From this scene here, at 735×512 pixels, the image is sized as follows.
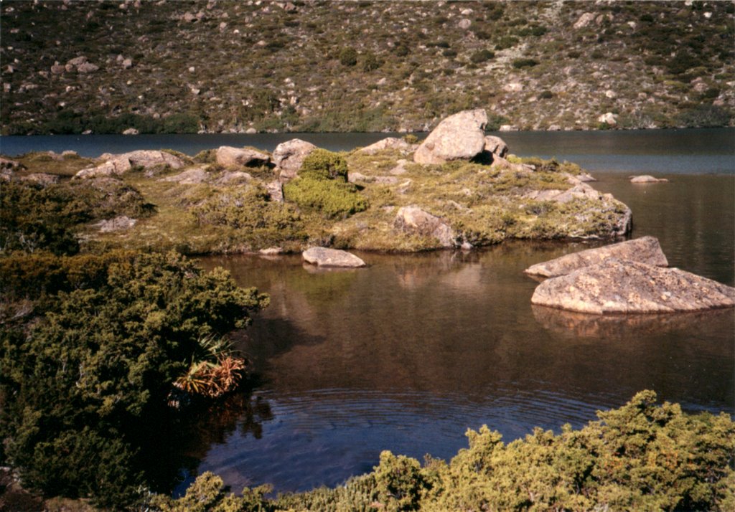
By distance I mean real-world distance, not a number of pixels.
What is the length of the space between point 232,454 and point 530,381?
10.1 meters

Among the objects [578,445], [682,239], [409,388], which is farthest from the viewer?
[682,239]

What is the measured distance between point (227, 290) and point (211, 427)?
6.20 m

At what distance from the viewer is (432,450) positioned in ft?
56.5

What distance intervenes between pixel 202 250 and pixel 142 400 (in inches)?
1019

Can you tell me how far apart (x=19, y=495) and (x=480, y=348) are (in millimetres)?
15952

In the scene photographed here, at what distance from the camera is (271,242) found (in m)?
42.4

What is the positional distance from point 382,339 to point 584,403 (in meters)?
8.35

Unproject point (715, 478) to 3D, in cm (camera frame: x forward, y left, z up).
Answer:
(1291, -710, -454)

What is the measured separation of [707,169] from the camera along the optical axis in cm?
7831

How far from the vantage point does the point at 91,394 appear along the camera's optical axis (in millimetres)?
15953

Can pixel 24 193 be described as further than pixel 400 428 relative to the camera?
Yes

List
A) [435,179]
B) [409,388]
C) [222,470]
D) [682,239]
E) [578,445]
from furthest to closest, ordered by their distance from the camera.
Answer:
1. [435,179]
2. [682,239]
3. [409,388]
4. [222,470]
5. [578,445]

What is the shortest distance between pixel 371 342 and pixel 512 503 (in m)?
14.0

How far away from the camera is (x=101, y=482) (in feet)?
45.7

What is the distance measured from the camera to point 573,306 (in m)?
28.3

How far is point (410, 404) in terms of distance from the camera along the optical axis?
20.0 m

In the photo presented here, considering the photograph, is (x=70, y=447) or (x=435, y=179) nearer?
(x=70, y=447)

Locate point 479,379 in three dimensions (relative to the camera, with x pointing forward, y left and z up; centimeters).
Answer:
(2166, -384, -423)

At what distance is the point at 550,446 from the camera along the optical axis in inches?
529

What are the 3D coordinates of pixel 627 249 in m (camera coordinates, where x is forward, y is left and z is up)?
(34.19, -14.04, 0.37)

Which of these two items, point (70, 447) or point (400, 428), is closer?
point (70, 447)

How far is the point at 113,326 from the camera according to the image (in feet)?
60.4
